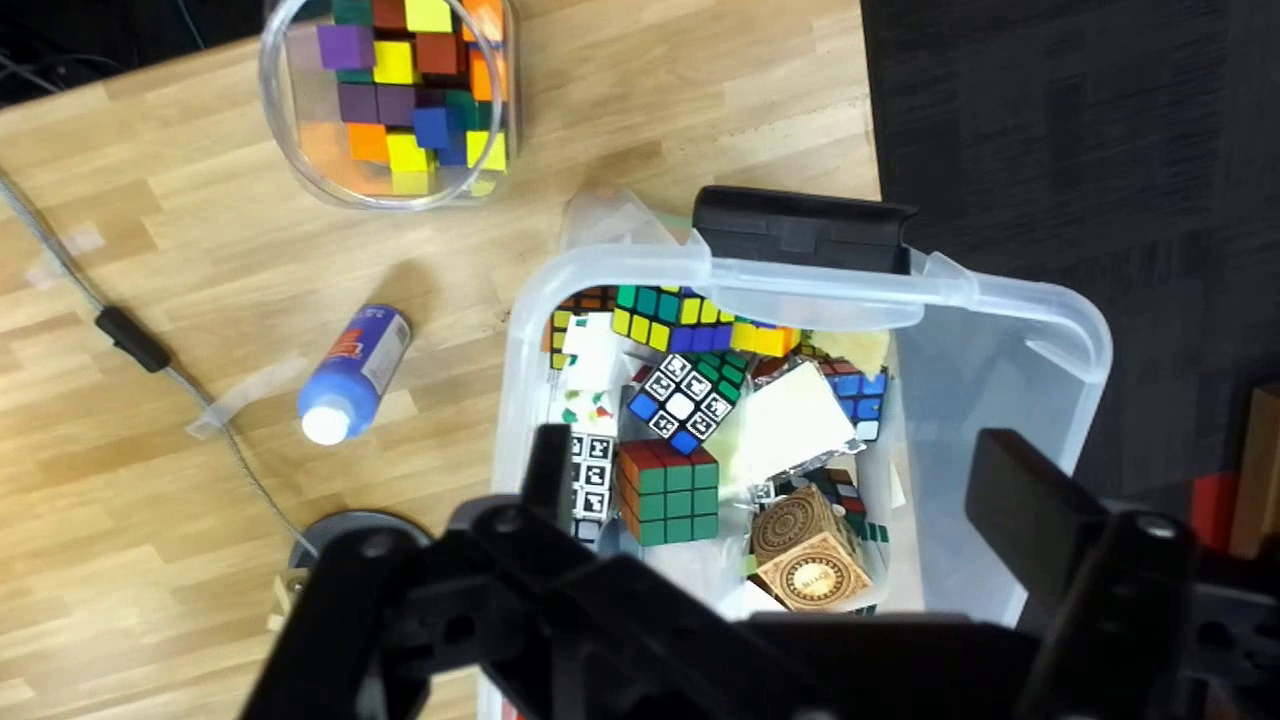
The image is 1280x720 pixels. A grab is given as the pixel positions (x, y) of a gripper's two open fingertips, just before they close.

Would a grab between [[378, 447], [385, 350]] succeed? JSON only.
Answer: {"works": false, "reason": "slips"}

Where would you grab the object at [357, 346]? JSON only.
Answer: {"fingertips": [[321, 343], [368, 449]]}

